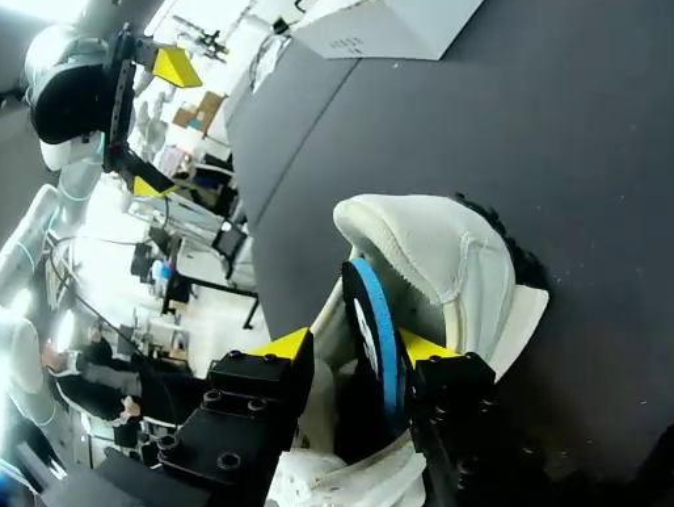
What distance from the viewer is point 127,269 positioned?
395.9cm

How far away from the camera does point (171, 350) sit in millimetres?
3762

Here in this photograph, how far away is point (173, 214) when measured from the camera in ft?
6.012

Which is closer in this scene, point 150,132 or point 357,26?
point 357,26

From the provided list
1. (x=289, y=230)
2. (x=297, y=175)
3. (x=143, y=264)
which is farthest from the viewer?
(x=143, y=264)

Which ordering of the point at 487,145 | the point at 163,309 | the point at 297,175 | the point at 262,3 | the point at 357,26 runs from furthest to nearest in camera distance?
the point at 262,3 → the point at 163,309 → the point at 297,175 → the point at 357,26 → the point at 487,145

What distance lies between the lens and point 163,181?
0.199 metres

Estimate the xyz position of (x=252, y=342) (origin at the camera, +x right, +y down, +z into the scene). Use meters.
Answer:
(-0.667, 0.699, 2.041)

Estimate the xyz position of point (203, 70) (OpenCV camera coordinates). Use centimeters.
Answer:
(-198.4, -256.8, 303.0)

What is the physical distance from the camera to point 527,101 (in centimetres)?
15.2

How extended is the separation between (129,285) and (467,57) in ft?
18.169

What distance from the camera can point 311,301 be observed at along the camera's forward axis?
11.94 inches

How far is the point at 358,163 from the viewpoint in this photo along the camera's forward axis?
0.301 m

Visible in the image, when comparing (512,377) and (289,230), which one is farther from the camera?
(289,230)

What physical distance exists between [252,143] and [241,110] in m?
0.568

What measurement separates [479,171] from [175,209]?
2122mm

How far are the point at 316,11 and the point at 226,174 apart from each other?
13.106 ft

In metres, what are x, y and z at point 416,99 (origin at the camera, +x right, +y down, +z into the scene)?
(0.082, -0.161, 0.251)

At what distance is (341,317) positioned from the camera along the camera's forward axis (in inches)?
5.80

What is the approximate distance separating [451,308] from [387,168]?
0.198 m

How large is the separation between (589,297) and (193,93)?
451.2 cm

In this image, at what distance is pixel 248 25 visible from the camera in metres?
2.696

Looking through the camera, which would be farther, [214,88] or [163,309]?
[214,88]
